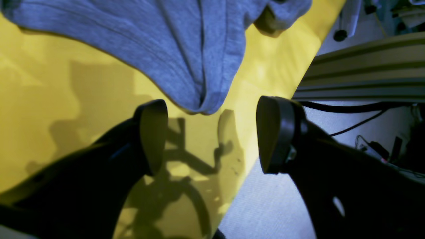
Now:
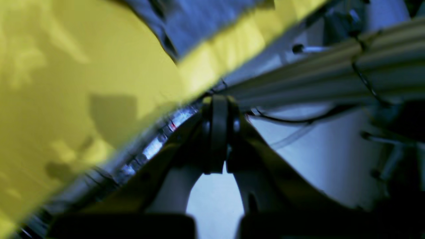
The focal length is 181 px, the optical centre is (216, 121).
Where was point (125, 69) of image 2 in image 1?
[200, 151]
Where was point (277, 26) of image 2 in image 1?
[330, 16]
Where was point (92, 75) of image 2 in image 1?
[174, 172]
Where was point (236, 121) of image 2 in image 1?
on the gripper
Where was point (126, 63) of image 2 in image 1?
[199, 145]
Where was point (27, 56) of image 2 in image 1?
hidden
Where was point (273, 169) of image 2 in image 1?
on the gripper
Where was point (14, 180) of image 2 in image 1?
out of view
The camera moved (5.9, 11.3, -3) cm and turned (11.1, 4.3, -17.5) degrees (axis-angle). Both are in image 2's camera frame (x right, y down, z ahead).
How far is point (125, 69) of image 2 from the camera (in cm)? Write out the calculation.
In image 1: (200, 151)
Lens distortion: small
With the camera's turn undone = (200, 151) rotated by (-11.1, -4.3, 17.5) degrees = (171, 180)
Disparity in y = 180 − 69 = 111 px
Pixels from centre = 180 − 121 = 59 px
Depth = (focal length × move down − pixels from centre × move ahead) / disparity = (181 × 11.3 − 59 × (-3)) / 111 = (2045.3 − (-177)) / 111 = 2222.3 / 111 = 20.0 cm
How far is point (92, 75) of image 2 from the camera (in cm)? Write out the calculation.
In image 1: (174, 172)
Lens distortion: small
With the camera's turn undone = (174, 172) rotated by (-11.1, -4.3, 17.5) degrees = (136, 195)
Disparity in y = 195 − 75 = 120 px
Pixels from centre = 195 − 121 = 74 px
Depth = (focal length × move down − pixels from centre × move ahead) / disparity = (181 × 11.3 − 74 × (-3)) / 120 = (2045.3 − (-222)) / 120 = 2267.3 / 120 = 18.9 cm
